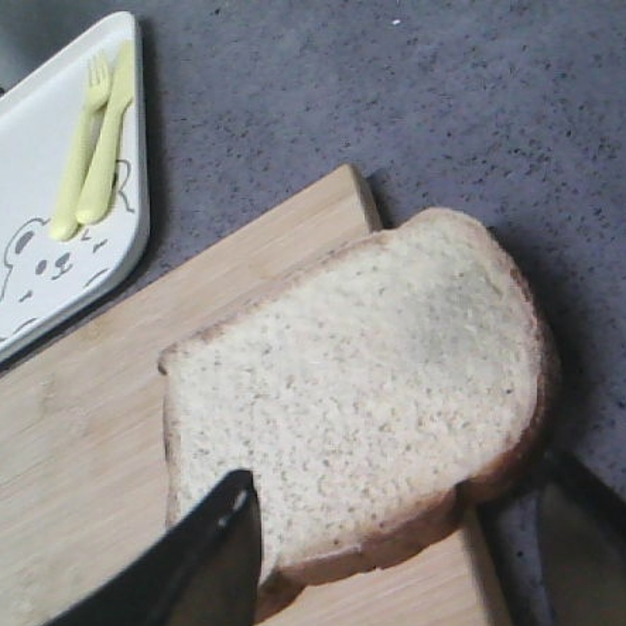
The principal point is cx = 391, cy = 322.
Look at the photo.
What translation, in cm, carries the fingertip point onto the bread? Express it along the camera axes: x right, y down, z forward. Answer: (-0.6, -1.1, 9.7)
